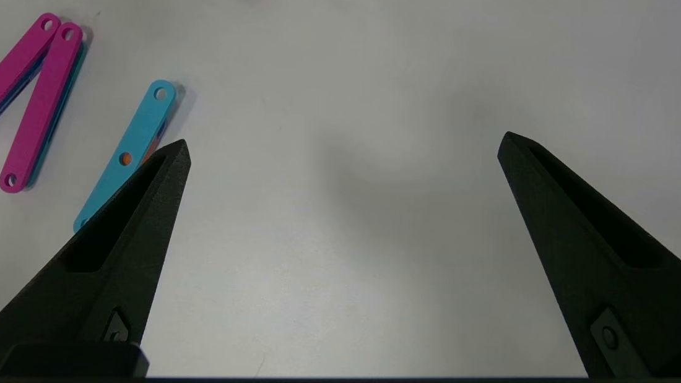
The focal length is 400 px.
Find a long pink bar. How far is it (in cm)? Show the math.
Pixel: (64, 49)
Opposite edges: (9, 191), (74, 24)
Apparent size = √((74 − 9)² + (191 − 24)²) = 179 px
True size ≈ 12.7 cm
Depth = focal length × true size / apparent size = 400 × 12.7 / 179 = 28.4 cm
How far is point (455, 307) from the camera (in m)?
0.237
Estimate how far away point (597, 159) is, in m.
0.241
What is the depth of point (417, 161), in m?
0.255
